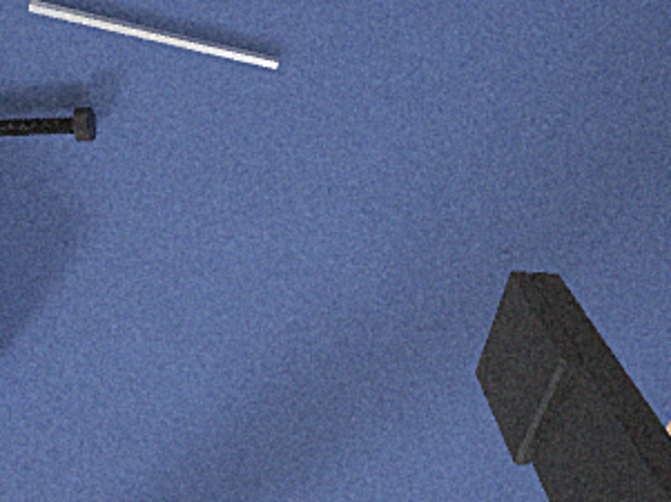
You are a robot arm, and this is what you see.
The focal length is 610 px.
camera range to the bolt at x=36, y=126 (mm) = 181
range to pixel x=360, y=483 (mm) = 351
point-to-point distance pixel x=201, y=427–pixel x=246, y=324 (mm) = 75
